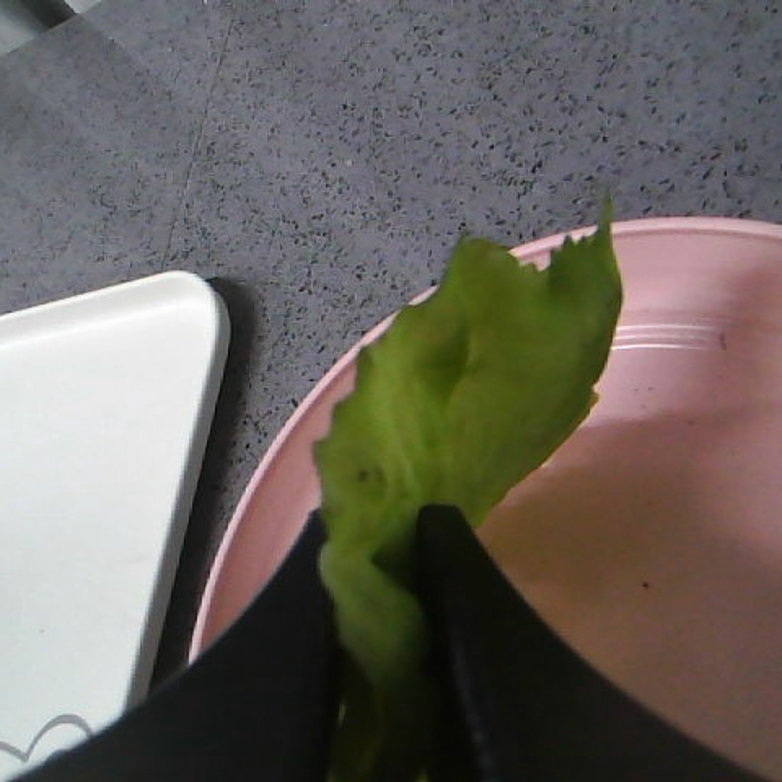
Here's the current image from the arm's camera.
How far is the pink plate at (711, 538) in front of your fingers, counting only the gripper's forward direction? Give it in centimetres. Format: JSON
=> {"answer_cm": 4.4}
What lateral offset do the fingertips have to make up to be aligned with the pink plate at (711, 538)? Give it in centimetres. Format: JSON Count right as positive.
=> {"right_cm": 6.9}
